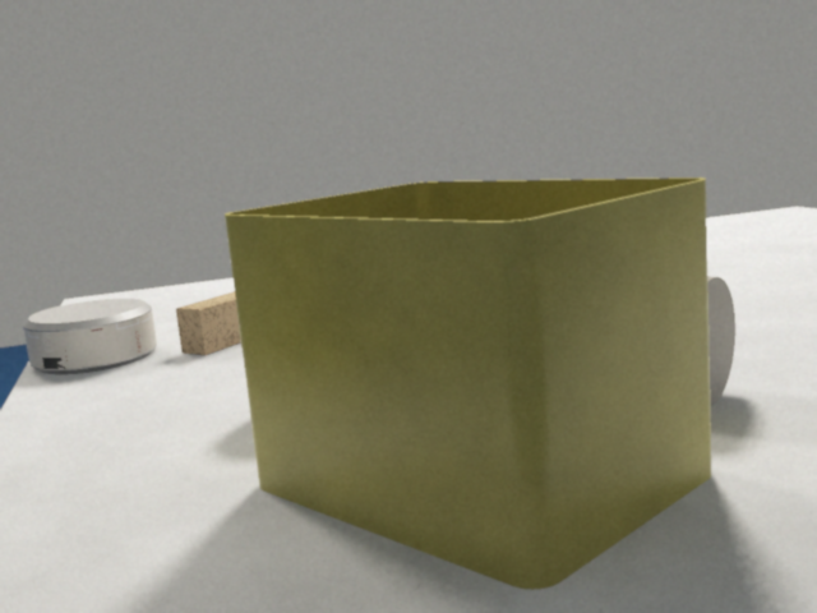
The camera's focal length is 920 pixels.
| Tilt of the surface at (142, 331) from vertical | 0 degrees |
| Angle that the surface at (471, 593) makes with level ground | 0 degrees |
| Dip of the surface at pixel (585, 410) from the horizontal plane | 90 degrees |
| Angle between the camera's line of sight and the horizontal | 12 degrees |
